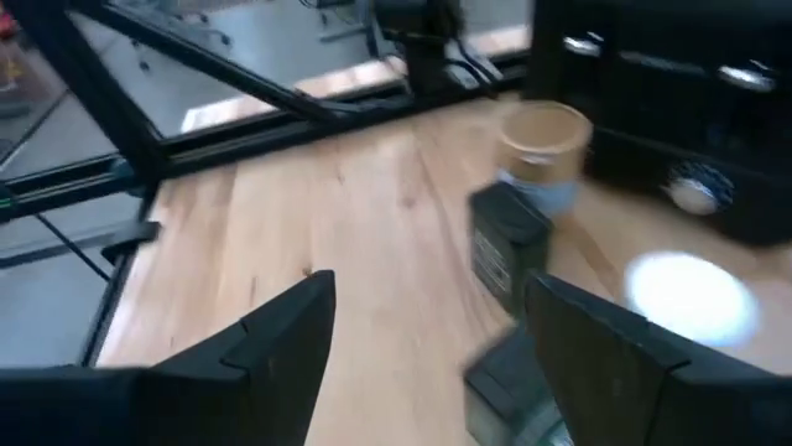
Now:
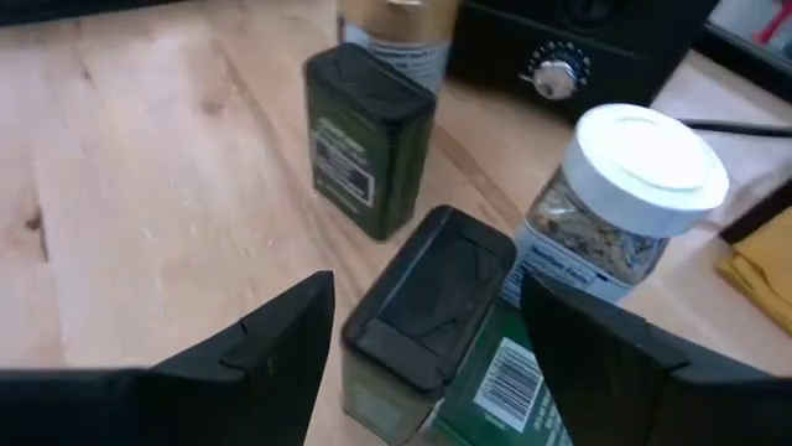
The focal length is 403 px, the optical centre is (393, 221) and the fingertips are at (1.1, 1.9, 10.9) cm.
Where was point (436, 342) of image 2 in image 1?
[516, 390]
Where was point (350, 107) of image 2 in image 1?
[493, 229]
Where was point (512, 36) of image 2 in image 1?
[643, 158]
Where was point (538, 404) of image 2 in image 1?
out of view
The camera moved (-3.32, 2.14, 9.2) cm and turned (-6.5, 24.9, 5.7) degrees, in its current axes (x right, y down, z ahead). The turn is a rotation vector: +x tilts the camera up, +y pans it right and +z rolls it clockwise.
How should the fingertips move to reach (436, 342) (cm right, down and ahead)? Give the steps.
Same point in image 1: (516, 390)
Lens distortion: small
Without the rotation = (516, 390) rotated by (6.5, -24.9, -5.7) degrees = (349, 329)
Parallax in x = 349 − 436 = -87 px
Pixels from centre = 349 − 393 = -44 px
Depth = (focal length × move right − pixels from centre × move ahead) / parallax = (403 × (-3.32) − (-44) × 9.2) / (-87) = (-1337.96 − (-404.8)) / (-87) = -933.16 / (-87) = 10.7 cm
Right of the camera = (x − centre x) × depth / focal length = (436 − 393) × 10.7 / 403 = 1.1 cm
Down from the camera = (y − centre y) × depth / focal length = (342 − 221) × 10.7 / 403 = 3.2 cm
From the fingertips = (right, down, depth) − fingertips = (1.1, 3.2, 10.7) − (1.1, 1.9, 10.9) = (0.0, 1.3, -0.2) cm
Between the fingers? maybe
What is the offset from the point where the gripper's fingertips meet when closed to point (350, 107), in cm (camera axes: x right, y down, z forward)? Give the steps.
Same point in image 1: (493, 229)
Lens distortion: small
Without the rotation = (493, 229) rotated by (6.5, -24.9, -5.7) degrees = (313, 182)
Parallax in y = 182 − 107 = 75 px
Pixels from centre = 182 − 221 = -39 px
Depth = (focal length × move down − pixels from centre × move ahead) / parallax = (403 × 2.14 − (-39) × 9.2) / 75 = (862.42 − (-358.8)) / 75 = 1221.22 / 75 = 16.3 cm
Right of the camera = (x − centre x) × depth / focal length = (350 − 393) × 16.3 / 403 = -1.7 cm
Down from the camera = (y − centre y) × depth / focal length = (107 − 221) × 16.3 / 403 = -4.6 cm
From the fingertips = (right, down, depth) − fingertips = (-1.7, -4.6, 16.3) − (1.1, 1.9, 10.9) = (-2.8, -6.5, 5.4) cm
Between the fingers? no
